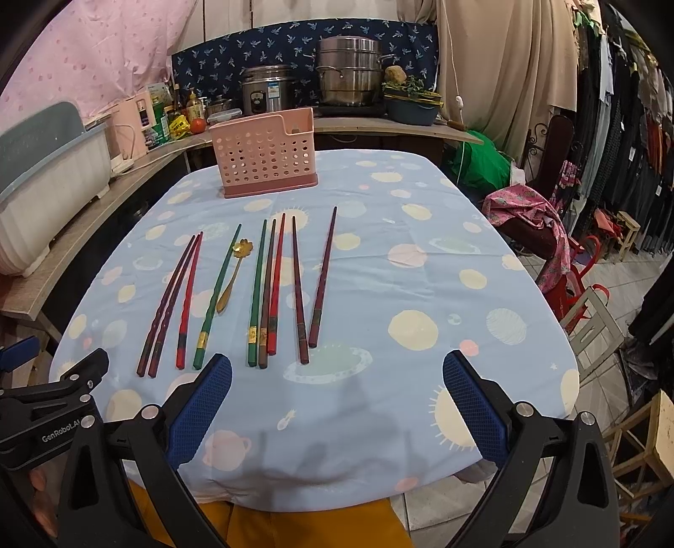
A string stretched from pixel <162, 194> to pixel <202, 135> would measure 326 mm.
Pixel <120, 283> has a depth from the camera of 293 mm.
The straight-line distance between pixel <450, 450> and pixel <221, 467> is 175 mm.
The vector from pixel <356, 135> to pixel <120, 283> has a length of 876 mm.
